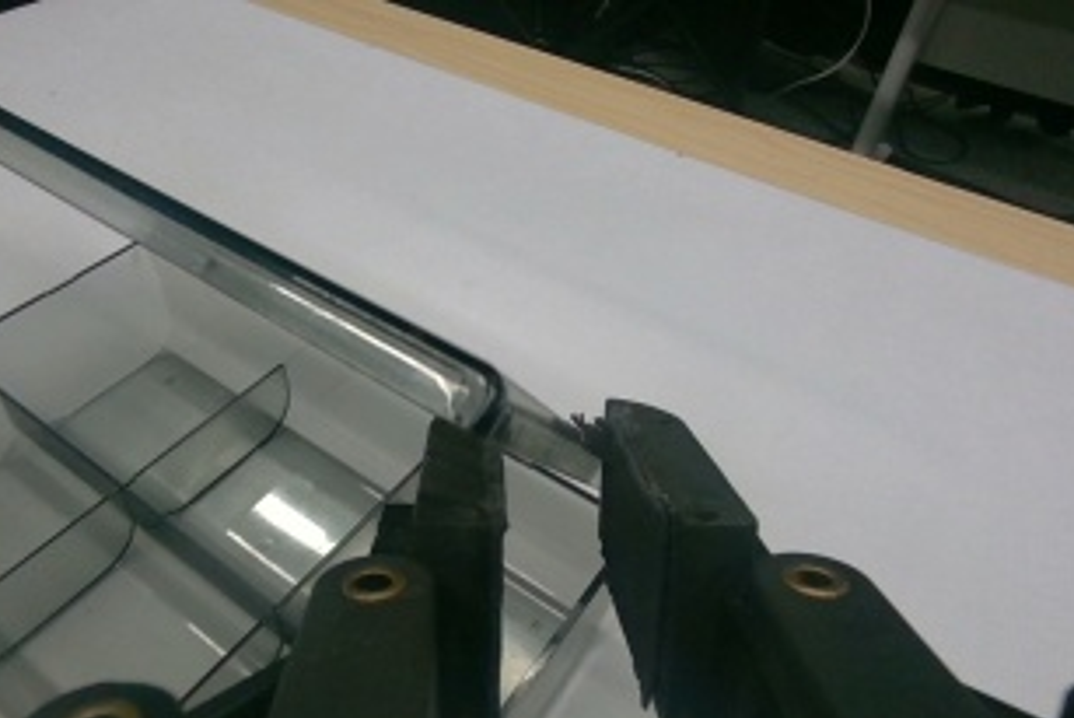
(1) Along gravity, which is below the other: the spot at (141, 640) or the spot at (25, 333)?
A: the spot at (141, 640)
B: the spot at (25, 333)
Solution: A: the spot at (141, 640)
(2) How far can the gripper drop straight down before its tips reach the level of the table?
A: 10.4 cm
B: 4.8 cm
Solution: A: 10.4 cm
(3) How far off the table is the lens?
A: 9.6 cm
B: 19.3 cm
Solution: B: 19.3 cm
